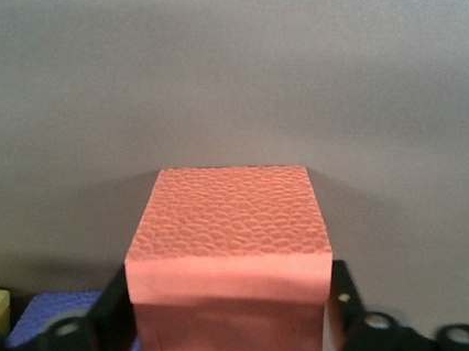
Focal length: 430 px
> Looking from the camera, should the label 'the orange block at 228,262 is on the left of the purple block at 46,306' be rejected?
yes
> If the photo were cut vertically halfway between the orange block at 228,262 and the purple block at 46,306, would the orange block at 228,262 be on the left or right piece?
right
